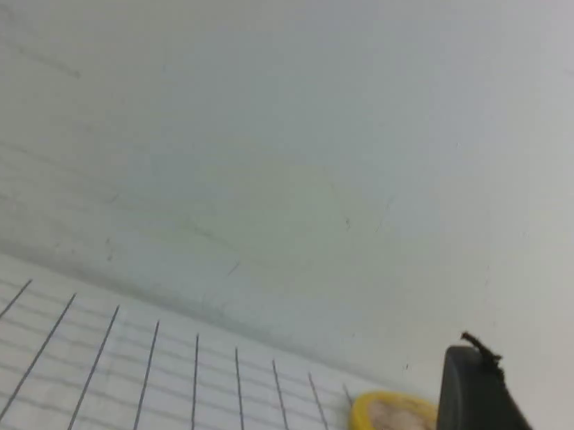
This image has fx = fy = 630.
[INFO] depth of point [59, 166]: 26.4 in.
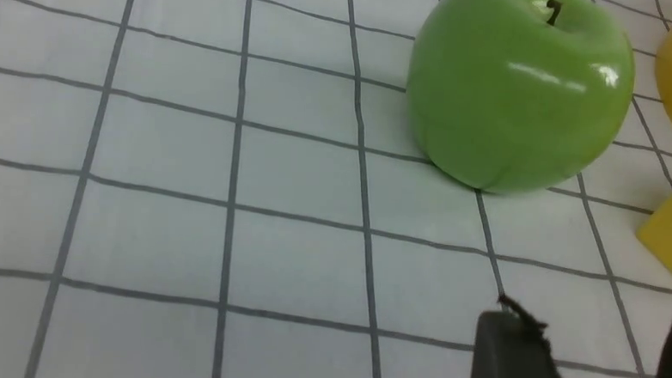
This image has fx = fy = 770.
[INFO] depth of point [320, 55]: 12.8 in.
